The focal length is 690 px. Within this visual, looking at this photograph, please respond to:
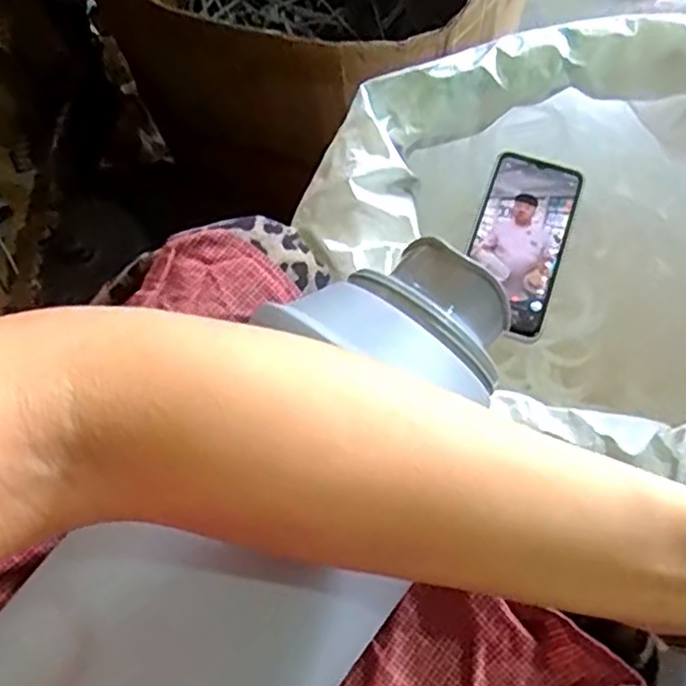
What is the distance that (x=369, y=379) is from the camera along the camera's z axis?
224mm

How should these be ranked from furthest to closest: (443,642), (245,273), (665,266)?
(665,266)
(245,273)
(443,642)

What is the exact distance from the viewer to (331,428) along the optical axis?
0.210 m

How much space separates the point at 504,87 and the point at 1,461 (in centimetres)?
42.8

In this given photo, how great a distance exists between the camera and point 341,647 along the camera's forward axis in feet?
1.057

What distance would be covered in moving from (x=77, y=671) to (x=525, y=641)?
212 mm

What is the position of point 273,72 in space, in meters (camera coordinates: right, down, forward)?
(-0.072, -0.278, 0.706)

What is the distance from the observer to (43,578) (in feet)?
1.070

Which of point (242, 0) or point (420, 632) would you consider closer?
point (420, 632)

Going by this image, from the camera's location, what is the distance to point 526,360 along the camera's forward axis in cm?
56.2

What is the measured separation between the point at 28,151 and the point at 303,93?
433mm

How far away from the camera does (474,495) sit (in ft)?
0.737

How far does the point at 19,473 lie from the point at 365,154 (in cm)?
35.8

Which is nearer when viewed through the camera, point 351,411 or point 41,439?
point 41,439

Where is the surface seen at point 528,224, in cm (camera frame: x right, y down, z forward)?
(15.1, -9.6, 55.9)

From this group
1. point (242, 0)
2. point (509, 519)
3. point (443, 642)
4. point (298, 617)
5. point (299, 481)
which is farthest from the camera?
point (242, 0)

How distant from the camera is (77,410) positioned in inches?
7.57

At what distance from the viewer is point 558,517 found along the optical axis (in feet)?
0.768

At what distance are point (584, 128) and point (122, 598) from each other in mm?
520

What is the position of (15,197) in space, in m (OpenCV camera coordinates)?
(-0.432, -0.192, 0.906)

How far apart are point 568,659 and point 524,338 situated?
9.61 inches

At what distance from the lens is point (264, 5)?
1.046 meters

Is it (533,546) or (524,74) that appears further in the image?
(524,74)
